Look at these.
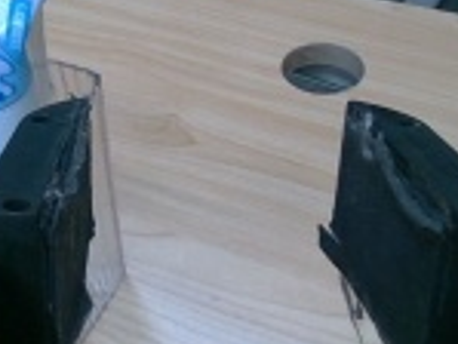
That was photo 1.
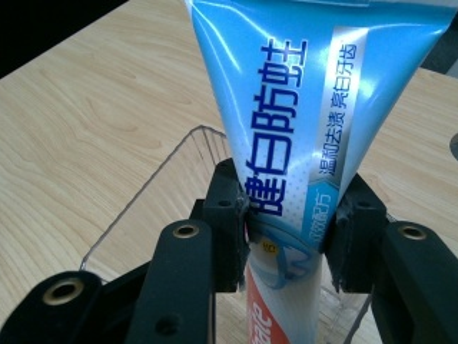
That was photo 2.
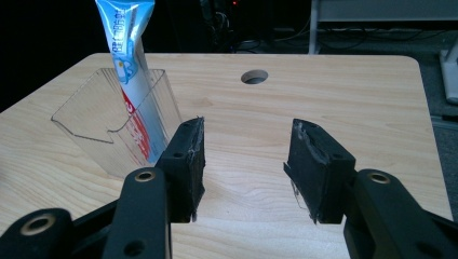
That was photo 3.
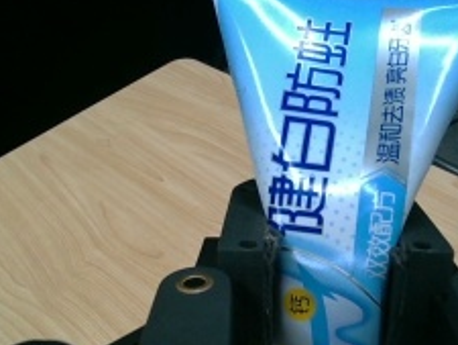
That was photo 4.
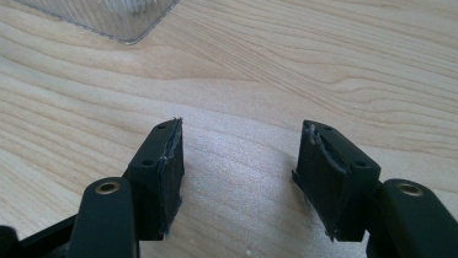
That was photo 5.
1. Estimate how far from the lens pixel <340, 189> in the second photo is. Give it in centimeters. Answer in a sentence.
The distance between the lens and pixel <340, 189> in the second photo is 7.8 centimeters.
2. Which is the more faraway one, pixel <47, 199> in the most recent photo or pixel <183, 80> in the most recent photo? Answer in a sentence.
Of pixel <47, 199> in the most recent photo and pixel <183, 80> in the most recent photo, the one sitting further away is pixel <183, 80> in the most recent photo.
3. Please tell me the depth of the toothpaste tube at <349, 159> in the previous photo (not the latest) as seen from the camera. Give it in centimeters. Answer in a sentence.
Measured from the camera, the toothpaste tube at <349, 159> in the previous photo (not the latest) is 8.1 centimeters away.
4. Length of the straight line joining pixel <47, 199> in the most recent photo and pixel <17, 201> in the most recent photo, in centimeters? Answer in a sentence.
The Euclidean distance from pixel <47, 199> in the most recent photo to pixel <17, 201> in the most recent photo measures 1.1 centimeters.
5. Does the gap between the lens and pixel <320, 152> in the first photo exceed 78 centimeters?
no
